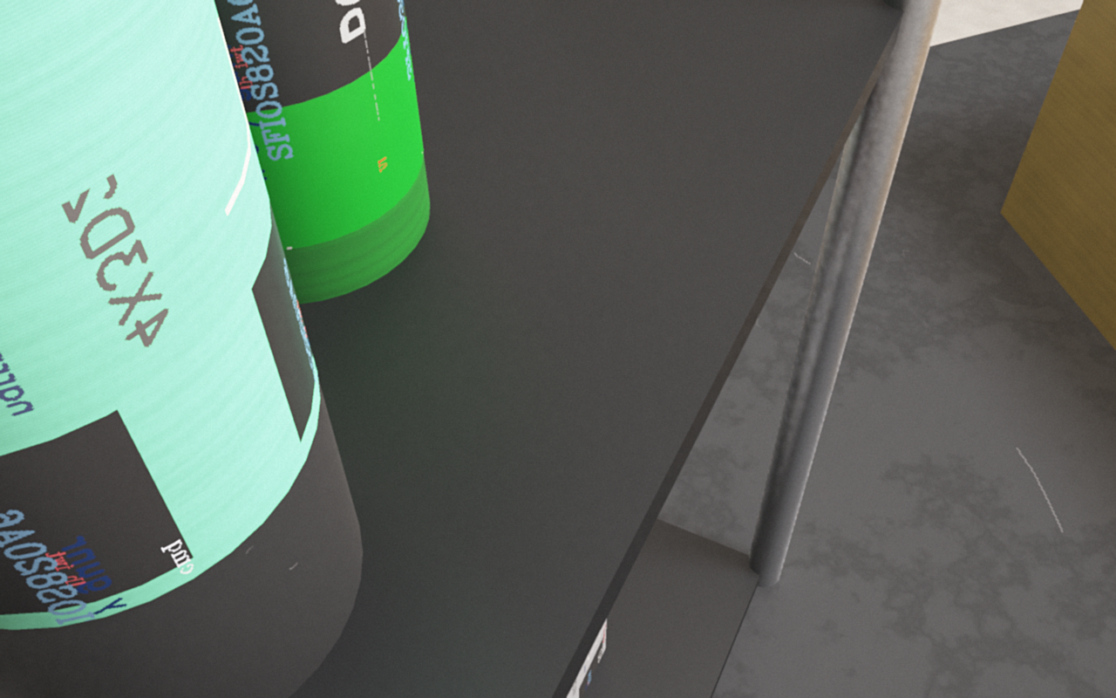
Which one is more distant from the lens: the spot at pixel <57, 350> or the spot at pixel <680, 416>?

the spot at pixel <680, 416>

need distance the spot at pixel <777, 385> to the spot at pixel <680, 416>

~428 mm

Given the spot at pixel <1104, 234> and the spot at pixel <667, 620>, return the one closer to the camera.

the spot at pixel <667, 620>

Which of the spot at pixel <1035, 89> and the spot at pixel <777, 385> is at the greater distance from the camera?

the spot at pixel <1035, 89>

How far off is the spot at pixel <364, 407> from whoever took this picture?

~195 mm

